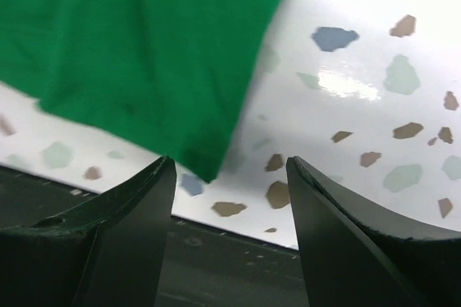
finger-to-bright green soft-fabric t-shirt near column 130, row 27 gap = 7.5 centimeters.
